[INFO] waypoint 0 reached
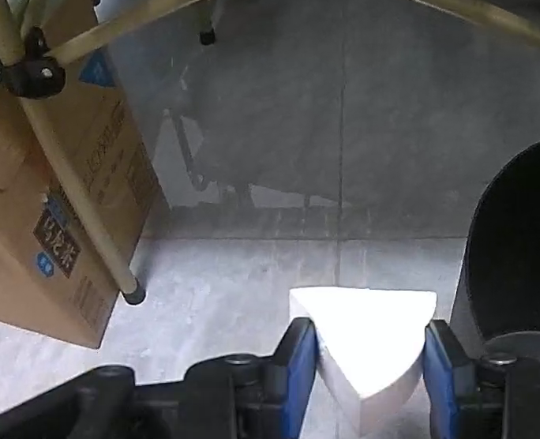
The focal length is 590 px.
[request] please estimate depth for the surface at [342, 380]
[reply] 5.5in
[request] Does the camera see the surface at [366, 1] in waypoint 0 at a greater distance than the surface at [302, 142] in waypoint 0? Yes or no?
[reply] Yes
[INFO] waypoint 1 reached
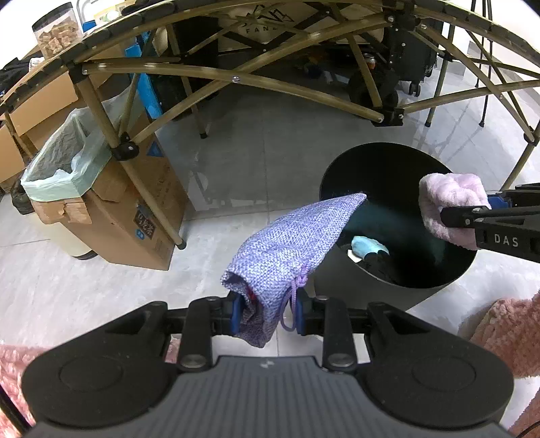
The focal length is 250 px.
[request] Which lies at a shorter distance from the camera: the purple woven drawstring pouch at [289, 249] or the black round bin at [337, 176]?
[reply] The purple woven drawstring pouch
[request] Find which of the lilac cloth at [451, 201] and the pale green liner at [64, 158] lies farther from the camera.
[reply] The pale green liner
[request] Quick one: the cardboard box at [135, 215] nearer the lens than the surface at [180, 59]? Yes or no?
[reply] Yes
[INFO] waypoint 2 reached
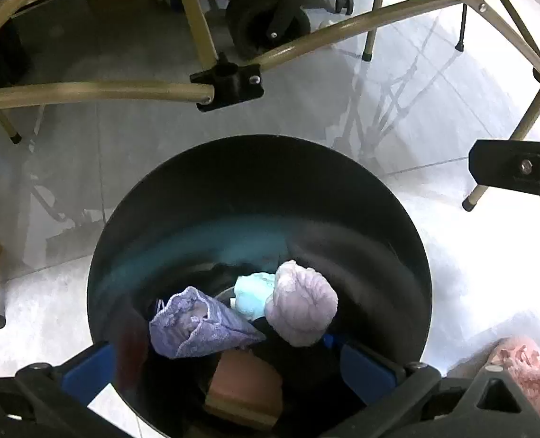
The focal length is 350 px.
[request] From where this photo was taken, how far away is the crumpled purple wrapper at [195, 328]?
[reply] 12.0in
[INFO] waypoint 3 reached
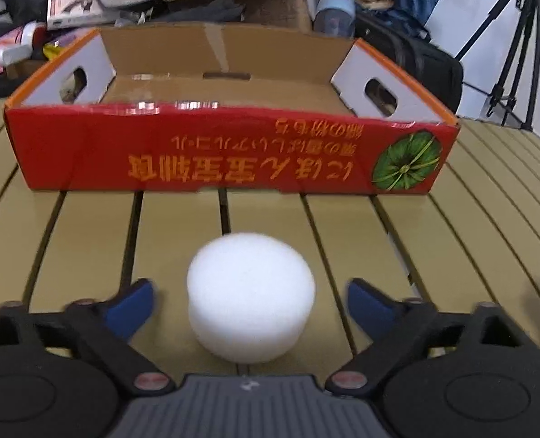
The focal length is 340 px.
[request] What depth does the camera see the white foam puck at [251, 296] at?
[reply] 5.7in
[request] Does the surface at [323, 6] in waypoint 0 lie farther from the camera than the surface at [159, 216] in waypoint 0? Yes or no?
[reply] Yes
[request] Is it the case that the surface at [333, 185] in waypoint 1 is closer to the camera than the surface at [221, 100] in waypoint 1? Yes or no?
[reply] Yes
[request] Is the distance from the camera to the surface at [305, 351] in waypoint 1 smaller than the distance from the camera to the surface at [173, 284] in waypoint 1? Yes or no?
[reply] Yes
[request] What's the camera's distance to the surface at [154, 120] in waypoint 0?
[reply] 30.7in
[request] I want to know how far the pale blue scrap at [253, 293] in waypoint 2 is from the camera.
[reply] 16.9in
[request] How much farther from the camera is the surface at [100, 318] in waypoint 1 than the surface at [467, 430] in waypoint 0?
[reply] 16.3in
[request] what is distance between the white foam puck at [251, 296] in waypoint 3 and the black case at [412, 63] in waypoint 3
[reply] 16.3in
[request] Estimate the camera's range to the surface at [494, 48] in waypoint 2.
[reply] 35.7in
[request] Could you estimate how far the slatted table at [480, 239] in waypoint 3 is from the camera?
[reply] 9.7in
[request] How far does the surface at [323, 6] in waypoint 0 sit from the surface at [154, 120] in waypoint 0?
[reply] 13.0in
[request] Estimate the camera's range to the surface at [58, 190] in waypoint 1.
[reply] 11.5in
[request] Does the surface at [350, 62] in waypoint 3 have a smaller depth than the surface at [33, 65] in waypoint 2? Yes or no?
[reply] Yes
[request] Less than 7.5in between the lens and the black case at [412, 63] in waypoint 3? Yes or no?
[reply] No
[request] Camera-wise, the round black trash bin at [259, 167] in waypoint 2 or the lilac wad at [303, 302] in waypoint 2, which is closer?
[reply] The round black trash bin
